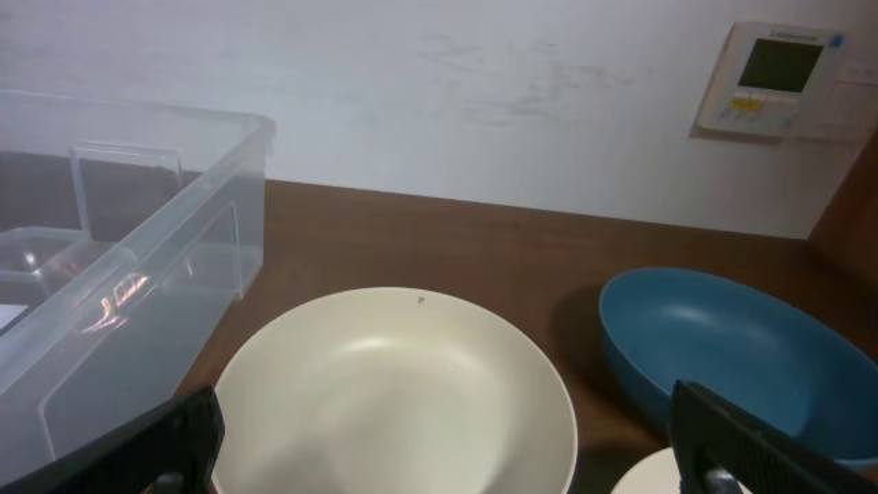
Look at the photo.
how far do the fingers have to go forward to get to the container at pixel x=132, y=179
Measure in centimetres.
roughly 32.6 cm
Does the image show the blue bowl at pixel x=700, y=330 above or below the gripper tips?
above
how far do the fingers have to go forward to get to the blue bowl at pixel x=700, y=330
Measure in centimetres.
roughly 27.0 cm
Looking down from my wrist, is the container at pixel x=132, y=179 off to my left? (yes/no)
yes
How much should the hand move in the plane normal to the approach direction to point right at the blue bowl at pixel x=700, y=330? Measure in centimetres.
right: 24.4 cm and down: 17.0 cm
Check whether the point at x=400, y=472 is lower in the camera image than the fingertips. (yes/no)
yes
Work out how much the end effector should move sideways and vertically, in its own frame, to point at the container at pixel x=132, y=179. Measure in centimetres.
left: 28.5 cm and down: 4.4 cm
